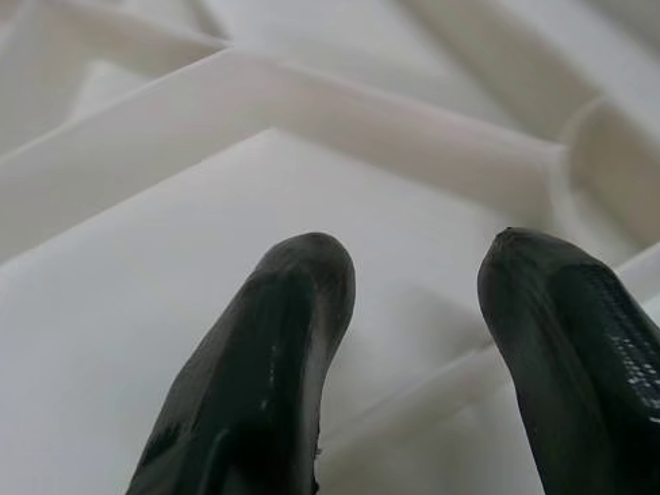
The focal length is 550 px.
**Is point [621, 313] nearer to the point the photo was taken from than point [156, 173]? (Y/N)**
Y

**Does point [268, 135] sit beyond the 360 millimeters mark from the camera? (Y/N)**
N

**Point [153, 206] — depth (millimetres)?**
about 152 millimeters

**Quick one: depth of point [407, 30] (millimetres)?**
about 165 millimeters

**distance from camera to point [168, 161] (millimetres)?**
about 152 millimeters

